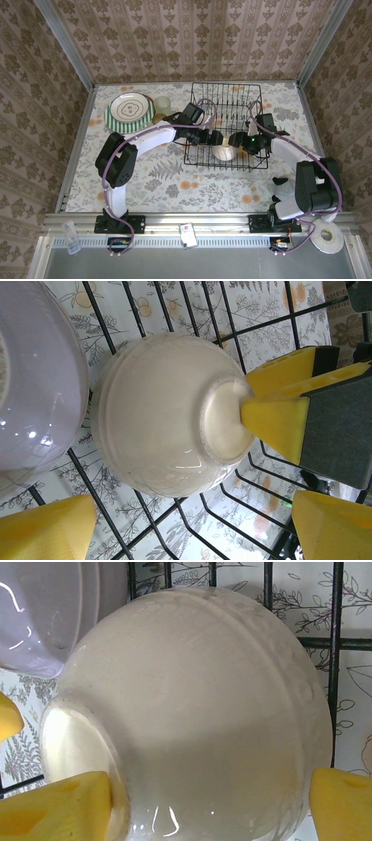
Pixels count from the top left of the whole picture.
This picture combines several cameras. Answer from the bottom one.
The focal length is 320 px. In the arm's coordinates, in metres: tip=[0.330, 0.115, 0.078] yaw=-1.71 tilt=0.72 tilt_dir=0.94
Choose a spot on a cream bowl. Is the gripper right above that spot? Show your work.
Cream bowl: pixel (188, 712)
Where the gripper would land: (211, 784)
Gap right in the image ≈ -0.004 m
Gap up in the image ≈ 0.023 m
Image right, in the arm's axes = (cos(yaw), sin(yaw)) = (cos(-1.71), sin(-1.71)) = (-0.139, -0.990)
Image up, in the arm's axes = (-sin(yaw), cos(yaw)) = (0.990, -0.139)
Move = gap right × image right + gap up × image up = -0.004 × (-0.139, -0.990) + 0.023 × (0.990, -0.139) = (0.023, 0.001) m
Goal = tip + move = (0.330, 0.115) + (0.023, 0.001) = (0.353, 0.116) m
Distance to move = √(0.023² + 0.001²) = 0.023 m
Lined up (within 0.02 m)? 0.023 ≥ 0.02, so no
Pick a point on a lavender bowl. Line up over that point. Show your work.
Lavender bowl: pixel (24, 563)
Where the gripper would land: (211, 784)
Gap right in the image ≈ -0.098 m
Gap up in the image ≈ 0.074 m
Image right, in the arm's axes = (cos(yaw), sin(yaw)) = (cos(-1.71), sin(-1.71)) = (-0.139, -0.990)
Image up, in the arm's axes = (-sin(yaw), cos(yaw)) = (0.990, -0.139)
Move = gap right × image right + gap up × image up = -0.098 × (-0.139, -0.990) + 0.074 × (0.990, -0.139) = (0.087, 0.087) m
Goal = tip + move = (0.330, 0.115) + (0.087, 0.087) = (0.417, 0.202) m
Distance to move = √(0.087² + 0.087²) = 0.123 m
Lined up before moving (within 0.02 m)? 0.123 ≥ 0.02, so no
